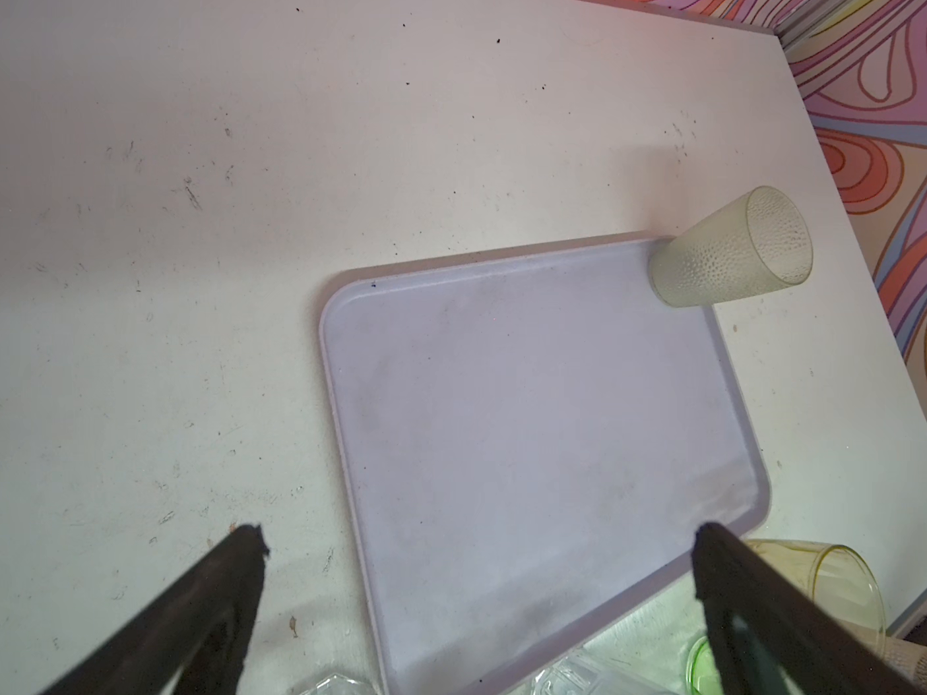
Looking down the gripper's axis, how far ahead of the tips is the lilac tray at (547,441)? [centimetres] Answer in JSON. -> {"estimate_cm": 20.6}
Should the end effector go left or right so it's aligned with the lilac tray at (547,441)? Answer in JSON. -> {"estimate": "right"}
